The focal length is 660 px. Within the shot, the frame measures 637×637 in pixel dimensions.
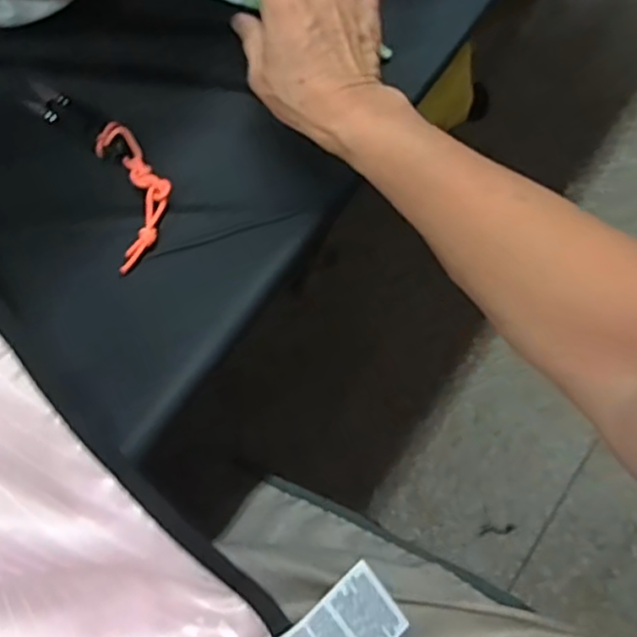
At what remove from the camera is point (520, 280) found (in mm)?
375

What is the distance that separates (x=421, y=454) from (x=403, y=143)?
0.866m

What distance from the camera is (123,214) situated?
0.430m

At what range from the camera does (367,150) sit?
38.8 centimetres

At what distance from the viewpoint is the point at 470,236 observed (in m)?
0.383

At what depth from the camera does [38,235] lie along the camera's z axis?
0.400 m

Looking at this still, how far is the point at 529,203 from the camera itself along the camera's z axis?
1.193ft

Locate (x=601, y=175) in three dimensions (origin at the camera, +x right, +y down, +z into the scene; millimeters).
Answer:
(528, -283, 1398)

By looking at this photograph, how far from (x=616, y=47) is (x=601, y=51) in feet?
0.096

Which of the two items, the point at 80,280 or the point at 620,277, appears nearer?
the point at 620,277

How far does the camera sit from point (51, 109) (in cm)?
43.8

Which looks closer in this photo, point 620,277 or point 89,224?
point 620,277

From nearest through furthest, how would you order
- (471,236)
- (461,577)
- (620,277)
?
1. (620,277)
2. (471,236)
3. (461,577)

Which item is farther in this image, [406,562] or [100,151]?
[406,562]

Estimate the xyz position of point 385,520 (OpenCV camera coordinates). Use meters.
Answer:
(0.100, 0.338, 1.164)

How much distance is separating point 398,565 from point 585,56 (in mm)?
1267

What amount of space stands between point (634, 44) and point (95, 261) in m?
1.394

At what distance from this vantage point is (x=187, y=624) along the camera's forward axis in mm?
328

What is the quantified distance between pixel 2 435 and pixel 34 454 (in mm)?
20

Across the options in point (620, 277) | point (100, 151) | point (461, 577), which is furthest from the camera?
point (461, 577)

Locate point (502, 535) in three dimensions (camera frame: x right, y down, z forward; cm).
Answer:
(28.4, 35.0, 117.0)

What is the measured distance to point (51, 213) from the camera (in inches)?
16.13

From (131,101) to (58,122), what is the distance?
5.5cm
